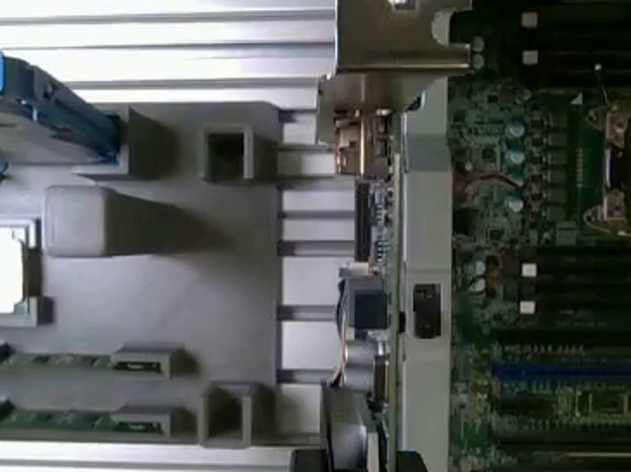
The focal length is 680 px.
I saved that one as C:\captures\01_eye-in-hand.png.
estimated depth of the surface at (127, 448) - 41.9 centimetres
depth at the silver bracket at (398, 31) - 12.4 centimetres
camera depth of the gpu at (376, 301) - 15.1 centimetres
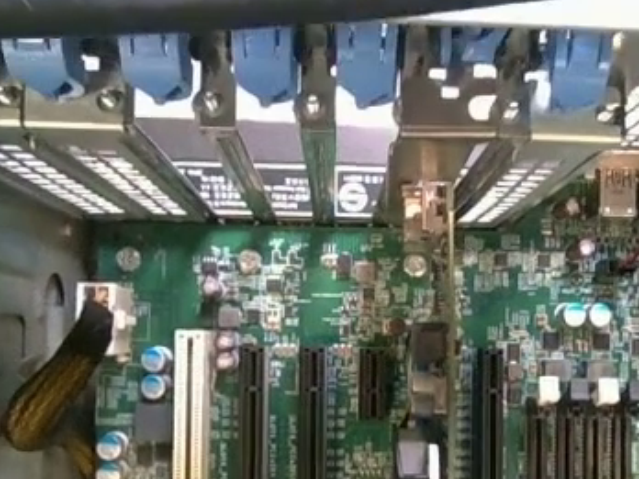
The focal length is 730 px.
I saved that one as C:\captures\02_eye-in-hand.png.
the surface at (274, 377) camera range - 25.2 centimetres
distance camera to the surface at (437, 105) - 15.1 centimetres
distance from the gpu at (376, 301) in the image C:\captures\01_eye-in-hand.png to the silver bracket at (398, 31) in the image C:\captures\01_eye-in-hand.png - 5.7 centimetres
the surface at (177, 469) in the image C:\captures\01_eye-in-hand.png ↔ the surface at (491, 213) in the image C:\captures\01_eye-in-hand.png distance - 24.8 centimetres
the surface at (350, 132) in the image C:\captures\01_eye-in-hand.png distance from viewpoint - 14.8 centimetres
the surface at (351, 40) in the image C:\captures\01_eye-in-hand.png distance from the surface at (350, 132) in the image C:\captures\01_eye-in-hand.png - 2.7 centimetres
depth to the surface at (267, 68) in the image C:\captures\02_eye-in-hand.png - 14.0 centimetres
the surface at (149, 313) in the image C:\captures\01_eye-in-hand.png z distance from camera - 41.4 centimetres
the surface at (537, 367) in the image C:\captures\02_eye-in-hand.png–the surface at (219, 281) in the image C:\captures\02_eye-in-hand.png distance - 11.6 centimetres
